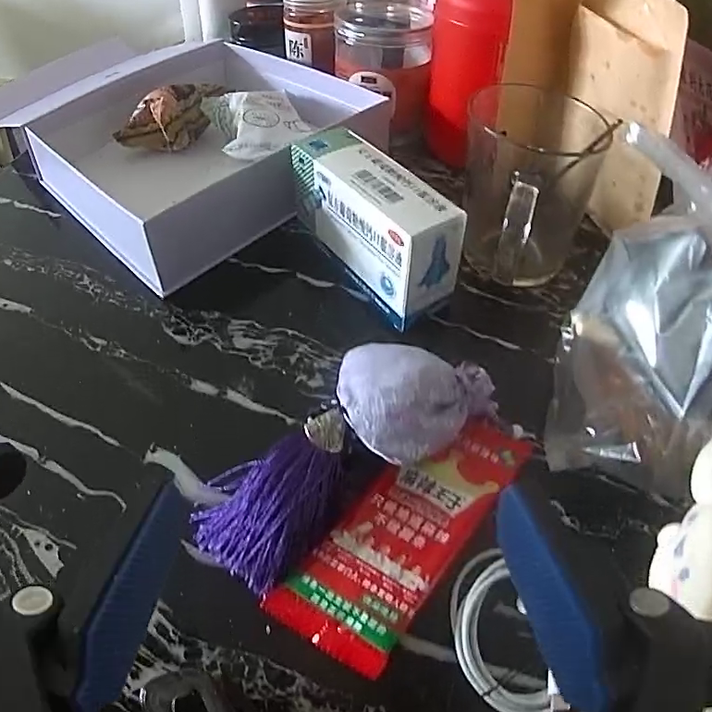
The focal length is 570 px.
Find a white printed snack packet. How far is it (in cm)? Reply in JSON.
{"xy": [262, 122], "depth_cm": 41.6}
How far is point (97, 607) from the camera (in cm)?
7.1
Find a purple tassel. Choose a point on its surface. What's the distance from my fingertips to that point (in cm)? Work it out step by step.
Where the fingertips would meet: at (344, 490), depth ≈ 12.9 cm
Purple tassel: at (277, 510), depth ≈ 23.3 cm
Forward = object depth − fingertip depth = 23.3 − 12.9 = 10.4 cm
Right of the fingertips ≈ -2.7 cm
Down from the fingertips ≈ 3.9 cm
Total distance = √(forward² + right² + down²) = √(10.4² + (-2.7)² + 3.9²) = 11.4 cm
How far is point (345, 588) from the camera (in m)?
0.226
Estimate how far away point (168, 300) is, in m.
0.355
